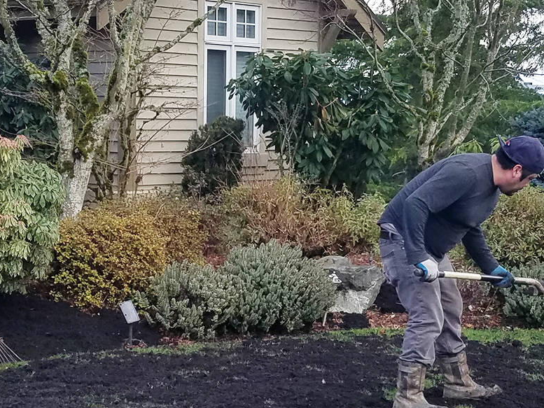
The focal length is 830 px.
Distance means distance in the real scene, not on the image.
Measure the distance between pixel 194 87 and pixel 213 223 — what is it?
280cm

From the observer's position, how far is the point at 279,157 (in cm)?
1170

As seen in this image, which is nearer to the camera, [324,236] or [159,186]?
[324,236]

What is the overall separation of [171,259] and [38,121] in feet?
10.9

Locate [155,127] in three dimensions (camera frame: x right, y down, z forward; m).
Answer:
(-1.62, -1.07, 11.72)

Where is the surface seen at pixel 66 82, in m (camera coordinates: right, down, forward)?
(-2.09, -1.23, 8.61)

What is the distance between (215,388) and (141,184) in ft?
20.5

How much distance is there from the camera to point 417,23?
38.1 ft

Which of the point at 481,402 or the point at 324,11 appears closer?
the point at 481,402

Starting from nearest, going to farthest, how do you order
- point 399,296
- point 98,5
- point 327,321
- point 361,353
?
point 399,296
point 361,353
point 327,321
point 98,5

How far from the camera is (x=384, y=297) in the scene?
8.74 m

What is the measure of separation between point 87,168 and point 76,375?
3.35 metres

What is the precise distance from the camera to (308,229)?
388 inches

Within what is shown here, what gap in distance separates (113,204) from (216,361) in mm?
3242

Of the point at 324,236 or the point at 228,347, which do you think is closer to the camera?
the point at 228,347

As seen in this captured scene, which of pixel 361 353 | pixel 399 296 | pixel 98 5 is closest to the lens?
pixel 399 296

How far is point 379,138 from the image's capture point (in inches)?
460

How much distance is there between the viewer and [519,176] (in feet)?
15.9

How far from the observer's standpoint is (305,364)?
6.37 m

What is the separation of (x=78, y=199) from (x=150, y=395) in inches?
147

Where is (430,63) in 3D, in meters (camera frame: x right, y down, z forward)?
(2.33, -2.06, 12.04)

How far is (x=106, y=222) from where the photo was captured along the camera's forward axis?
790 cm

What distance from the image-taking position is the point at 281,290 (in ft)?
24.4
